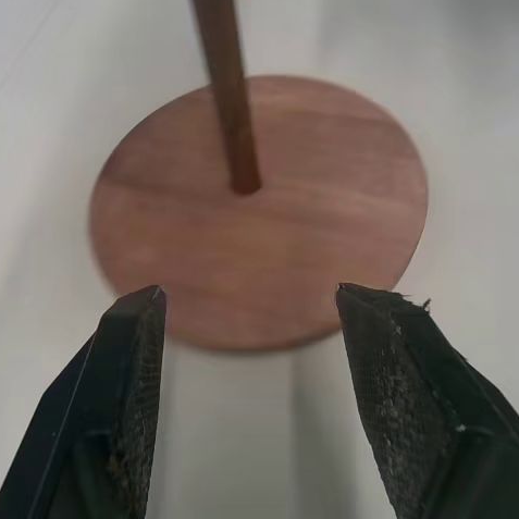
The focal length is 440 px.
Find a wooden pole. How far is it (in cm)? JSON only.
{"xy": [220, 59], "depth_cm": 12.1}
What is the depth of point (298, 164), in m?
0.18
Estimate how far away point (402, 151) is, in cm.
17.4
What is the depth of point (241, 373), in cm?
14.8
